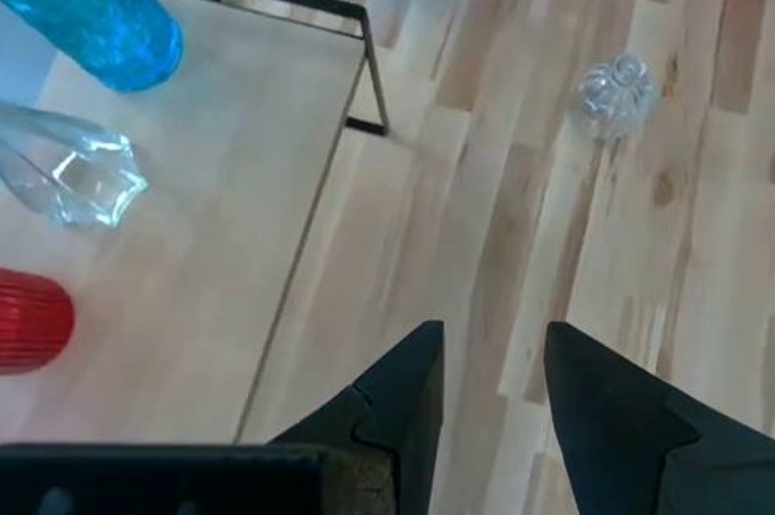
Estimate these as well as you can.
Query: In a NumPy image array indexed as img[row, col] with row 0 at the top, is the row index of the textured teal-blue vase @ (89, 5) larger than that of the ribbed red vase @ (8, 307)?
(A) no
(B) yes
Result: A
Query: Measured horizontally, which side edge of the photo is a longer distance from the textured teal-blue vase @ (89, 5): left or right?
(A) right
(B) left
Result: A
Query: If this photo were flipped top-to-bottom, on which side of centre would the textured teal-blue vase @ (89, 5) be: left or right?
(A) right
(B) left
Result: B
